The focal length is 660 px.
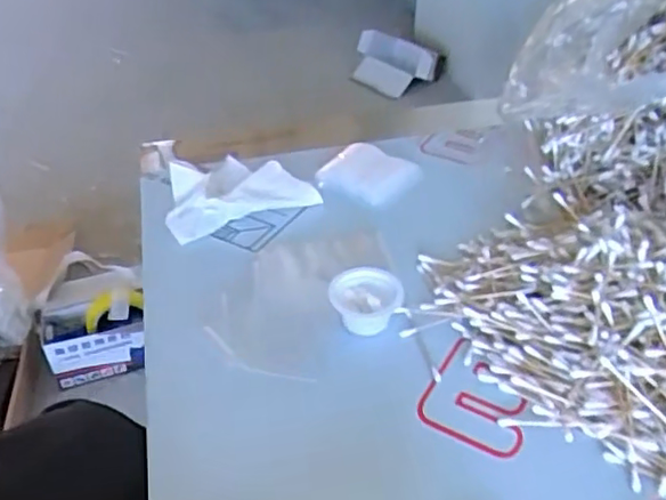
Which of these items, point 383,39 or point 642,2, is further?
point 383,39

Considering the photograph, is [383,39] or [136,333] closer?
[136,333]

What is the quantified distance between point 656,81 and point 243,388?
1.157 feet

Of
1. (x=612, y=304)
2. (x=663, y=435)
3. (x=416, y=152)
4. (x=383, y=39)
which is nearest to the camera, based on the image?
(x=663, y=435)

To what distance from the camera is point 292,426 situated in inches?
17.38

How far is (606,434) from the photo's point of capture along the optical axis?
41.6cm

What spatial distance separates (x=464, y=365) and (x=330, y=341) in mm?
97

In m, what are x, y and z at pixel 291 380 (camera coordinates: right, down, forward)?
(-0.029, 0.090, 0.459)

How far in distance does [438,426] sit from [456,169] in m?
0.301

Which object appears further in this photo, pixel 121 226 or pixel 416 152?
pixel 121 226

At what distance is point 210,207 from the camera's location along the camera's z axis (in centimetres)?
59.7

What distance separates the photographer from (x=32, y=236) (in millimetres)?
1290

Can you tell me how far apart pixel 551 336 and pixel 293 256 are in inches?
8.59

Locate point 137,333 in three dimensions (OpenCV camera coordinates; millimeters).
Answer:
(-302, 129, 1027)

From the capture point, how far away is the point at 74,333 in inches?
39.53

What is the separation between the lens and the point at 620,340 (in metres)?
0.424

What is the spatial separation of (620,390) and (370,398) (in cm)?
16.0

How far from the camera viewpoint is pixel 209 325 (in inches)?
19.63

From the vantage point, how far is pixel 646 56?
551mm

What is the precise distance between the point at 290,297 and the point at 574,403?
218mm

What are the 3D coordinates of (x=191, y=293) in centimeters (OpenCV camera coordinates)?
(-11.5, 3.6, 53.8)

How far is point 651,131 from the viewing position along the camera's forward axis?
0.539m

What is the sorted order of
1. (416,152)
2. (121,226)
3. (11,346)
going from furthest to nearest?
1. (121,226)
2. (11,346)
3. (416,152)
